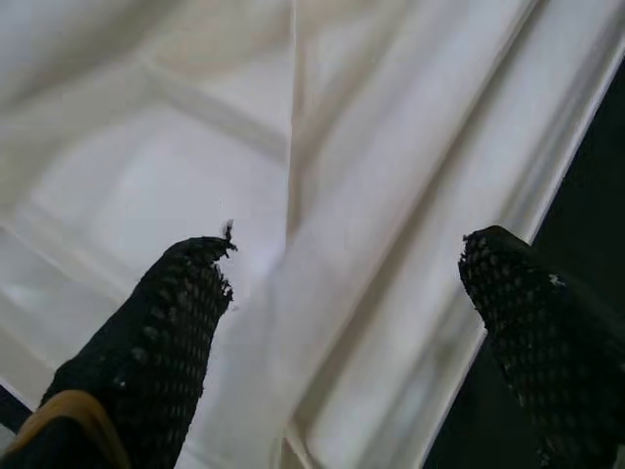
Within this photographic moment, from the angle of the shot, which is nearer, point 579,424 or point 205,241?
point 579,424

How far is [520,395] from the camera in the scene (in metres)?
0.078

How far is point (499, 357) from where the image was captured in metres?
0.085

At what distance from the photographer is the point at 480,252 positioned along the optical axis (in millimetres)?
91

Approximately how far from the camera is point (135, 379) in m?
0.059

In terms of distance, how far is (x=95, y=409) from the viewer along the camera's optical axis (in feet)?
0.176

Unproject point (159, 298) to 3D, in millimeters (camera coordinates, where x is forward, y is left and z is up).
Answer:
(68, 26, -12)

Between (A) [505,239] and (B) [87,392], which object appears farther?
(A) [505,239]

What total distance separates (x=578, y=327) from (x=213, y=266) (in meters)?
0.069

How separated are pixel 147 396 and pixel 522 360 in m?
0.067

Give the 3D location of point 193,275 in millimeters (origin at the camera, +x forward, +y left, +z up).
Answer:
(79, 23, -9)

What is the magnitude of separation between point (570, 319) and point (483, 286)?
26mm

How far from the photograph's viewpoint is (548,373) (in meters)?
0.069

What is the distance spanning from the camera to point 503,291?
0.082m

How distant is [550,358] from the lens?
6.8 centimetres

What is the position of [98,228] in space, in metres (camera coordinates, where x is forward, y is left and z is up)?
(0.204, 0.110, 0.001)

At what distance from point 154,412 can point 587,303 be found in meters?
0.072

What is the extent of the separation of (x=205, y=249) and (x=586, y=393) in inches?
2.89

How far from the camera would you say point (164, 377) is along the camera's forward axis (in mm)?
66

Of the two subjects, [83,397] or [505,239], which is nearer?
[83,397]
